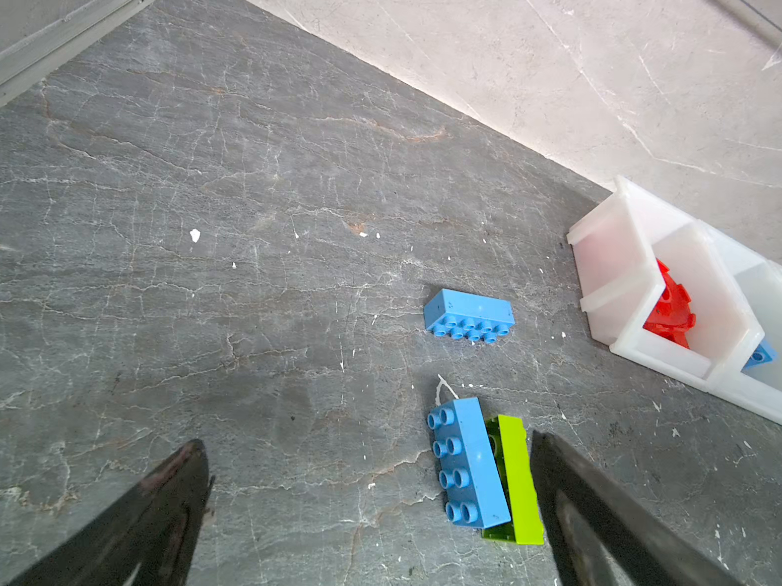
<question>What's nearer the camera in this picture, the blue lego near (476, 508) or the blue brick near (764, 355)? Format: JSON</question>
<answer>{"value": "blue lego"}</answer>
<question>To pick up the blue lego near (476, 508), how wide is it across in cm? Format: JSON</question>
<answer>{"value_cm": 3.5}</answer>
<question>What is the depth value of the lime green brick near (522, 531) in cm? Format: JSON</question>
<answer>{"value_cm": 18.7}</answer>
